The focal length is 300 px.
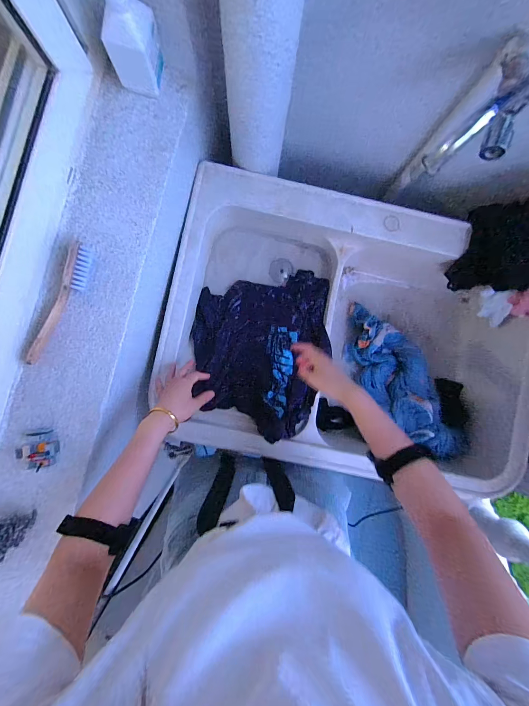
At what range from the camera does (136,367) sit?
24.00 inches

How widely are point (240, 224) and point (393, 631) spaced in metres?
0.786

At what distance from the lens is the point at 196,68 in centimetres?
50.5

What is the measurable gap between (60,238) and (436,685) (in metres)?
0.683

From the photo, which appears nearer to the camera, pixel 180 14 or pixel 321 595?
pixel 321 595

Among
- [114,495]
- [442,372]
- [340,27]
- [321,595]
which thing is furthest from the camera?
[442,372]

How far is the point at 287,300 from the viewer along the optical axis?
751mm

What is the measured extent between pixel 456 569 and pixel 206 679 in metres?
0.311

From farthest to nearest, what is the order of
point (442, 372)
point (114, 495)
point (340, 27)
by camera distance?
point (442, 372)
point (340, 27)
point (114, 495)

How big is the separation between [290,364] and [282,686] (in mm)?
558

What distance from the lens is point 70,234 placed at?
51.6 centimetres

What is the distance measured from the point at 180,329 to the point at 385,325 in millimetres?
542

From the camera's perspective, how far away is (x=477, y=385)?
80.8cm

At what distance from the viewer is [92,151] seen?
1.687ft

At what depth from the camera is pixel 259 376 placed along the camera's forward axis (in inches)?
28.06

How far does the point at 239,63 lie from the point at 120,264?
0.348 m

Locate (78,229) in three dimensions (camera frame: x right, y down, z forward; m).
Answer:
(-0.312, -0.207, 0.510)

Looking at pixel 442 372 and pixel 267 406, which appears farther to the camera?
pixel 442 372

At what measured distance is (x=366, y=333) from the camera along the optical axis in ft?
2.620

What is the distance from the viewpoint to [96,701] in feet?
0.595

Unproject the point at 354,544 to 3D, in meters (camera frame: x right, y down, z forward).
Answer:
(0.173, 0.369, 0.589)

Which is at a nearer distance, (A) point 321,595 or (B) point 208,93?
(A) point 321,595

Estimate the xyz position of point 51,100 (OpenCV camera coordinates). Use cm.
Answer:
(-29.2, -34.6, 41.8)
